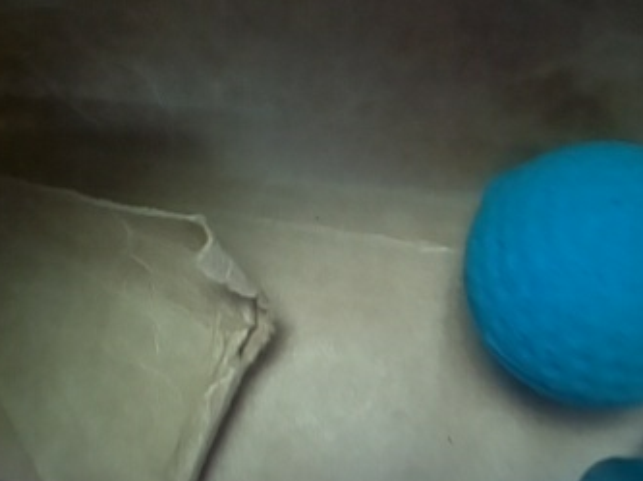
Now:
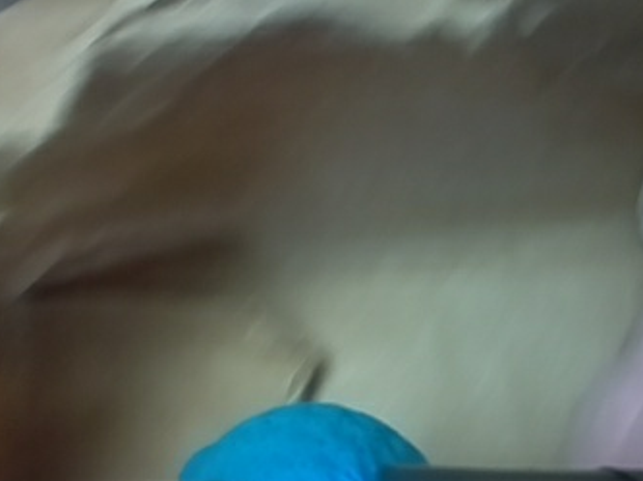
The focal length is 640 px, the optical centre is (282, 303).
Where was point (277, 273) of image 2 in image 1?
[241, 197]
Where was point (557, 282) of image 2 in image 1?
hidden
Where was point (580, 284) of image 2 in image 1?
hidden
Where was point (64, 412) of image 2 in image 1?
out of view
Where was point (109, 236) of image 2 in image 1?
[17, 91]
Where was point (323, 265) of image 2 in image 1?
[307, 201]
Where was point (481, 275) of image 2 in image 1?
hidden
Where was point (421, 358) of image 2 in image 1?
[414, 353]
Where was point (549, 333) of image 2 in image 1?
hidden
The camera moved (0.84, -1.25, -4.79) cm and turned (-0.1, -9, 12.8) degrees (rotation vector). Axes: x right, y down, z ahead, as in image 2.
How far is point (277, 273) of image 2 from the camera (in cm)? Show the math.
Match in image 1: (241, 197)
Lens distortion: small
Without the rotation = (241, 197) rotated by (0.1, 9, -12.8) degrees = (318, 196)
Parallax in y = 196 - 273 = -77 px
Pixels from centre = 196 - 303 = -107 px
Depth = (focal length * move down - pixels from centre * move ahead) / parallax = (640 * (-1.25) - (-107) * (-4.79)) / (-77) = (-800 - 512.53) / (-77) = -1312.53 / (-77) = 17.0 cm
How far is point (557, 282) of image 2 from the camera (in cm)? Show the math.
Match in image 1: hidden, so can't triangulate
Depth by eye ~ 15.0 cm
